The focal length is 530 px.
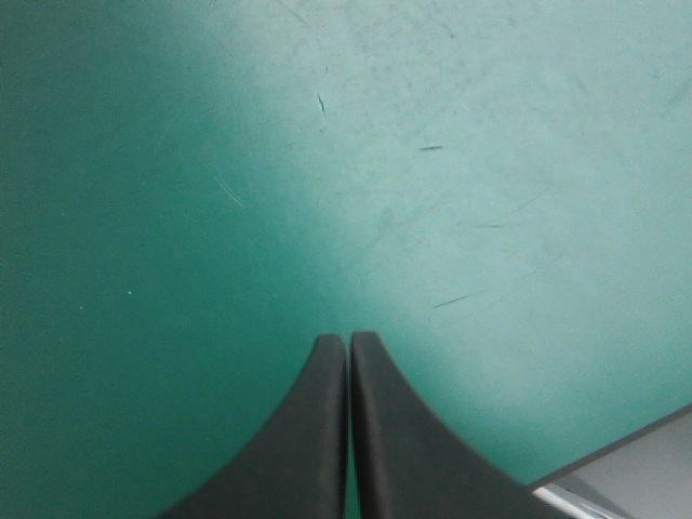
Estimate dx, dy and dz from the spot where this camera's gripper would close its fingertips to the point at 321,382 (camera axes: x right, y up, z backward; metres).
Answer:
(-0.005, 0.005, 0.027)

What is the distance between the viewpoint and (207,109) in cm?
22.9

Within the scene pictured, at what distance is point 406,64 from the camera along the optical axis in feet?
0.728

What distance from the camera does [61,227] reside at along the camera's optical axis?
0.227m

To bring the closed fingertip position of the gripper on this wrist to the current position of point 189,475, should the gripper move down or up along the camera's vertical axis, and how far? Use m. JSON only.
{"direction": "down", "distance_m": 0.059}

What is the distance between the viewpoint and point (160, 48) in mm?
238

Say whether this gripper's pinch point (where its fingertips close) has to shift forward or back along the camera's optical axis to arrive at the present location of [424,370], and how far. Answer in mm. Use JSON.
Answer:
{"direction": "forward", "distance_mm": 77}

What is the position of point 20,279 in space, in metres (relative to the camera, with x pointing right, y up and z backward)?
(-0.134, -0.019, -0.225)

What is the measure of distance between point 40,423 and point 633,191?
0.799 ft

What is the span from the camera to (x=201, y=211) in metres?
0.221

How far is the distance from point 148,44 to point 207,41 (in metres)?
0.027

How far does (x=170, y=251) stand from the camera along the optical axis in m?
0.219

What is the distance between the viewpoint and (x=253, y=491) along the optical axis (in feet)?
0.209

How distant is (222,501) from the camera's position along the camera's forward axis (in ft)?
0.202

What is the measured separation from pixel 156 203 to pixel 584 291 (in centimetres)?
17.1

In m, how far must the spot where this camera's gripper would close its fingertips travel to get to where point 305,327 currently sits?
0.088

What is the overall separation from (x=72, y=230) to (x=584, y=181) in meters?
0.206

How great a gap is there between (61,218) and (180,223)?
52mm

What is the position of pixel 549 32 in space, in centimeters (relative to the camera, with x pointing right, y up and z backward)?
(8.3, 8.0, -21.7)

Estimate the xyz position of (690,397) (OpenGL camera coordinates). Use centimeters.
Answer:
(11.9, -5.6, -18.4)

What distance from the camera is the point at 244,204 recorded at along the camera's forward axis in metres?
0.219

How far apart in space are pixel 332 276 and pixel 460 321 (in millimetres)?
51
